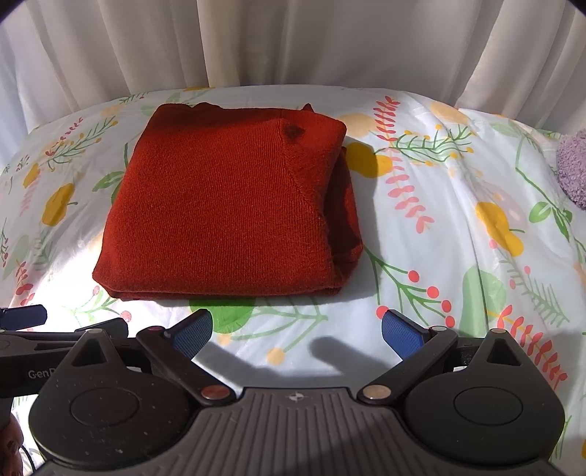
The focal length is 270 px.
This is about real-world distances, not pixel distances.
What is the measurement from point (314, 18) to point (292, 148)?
298mm

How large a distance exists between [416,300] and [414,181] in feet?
0.47

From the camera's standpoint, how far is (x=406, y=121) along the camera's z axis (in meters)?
0.35

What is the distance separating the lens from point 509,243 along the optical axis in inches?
9.72

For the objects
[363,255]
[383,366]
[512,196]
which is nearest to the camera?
[383,366]

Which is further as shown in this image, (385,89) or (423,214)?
(385,89)

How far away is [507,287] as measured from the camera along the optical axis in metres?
0.21

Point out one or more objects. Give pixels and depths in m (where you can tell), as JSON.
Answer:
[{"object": "tablecloth", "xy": [458, 220], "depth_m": 0.263}, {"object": "white curtain", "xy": [293, 44], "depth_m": 0.377}, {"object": "purple fuzzy cloth", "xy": [573, 168]}]

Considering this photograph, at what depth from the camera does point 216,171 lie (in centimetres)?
23.3

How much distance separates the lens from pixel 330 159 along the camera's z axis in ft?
0.80

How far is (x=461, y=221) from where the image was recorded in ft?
0.86

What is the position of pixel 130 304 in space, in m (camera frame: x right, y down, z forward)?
(-0.160, 0.052, 0.224)

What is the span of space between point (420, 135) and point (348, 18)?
0.24 meters

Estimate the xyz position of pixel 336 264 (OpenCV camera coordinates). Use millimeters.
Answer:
(29, 11, 210)

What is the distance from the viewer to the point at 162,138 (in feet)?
0.82

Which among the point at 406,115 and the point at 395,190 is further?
the point at 406,115

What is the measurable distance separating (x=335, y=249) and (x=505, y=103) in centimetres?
53.9

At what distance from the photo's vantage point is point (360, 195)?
28.0 cm
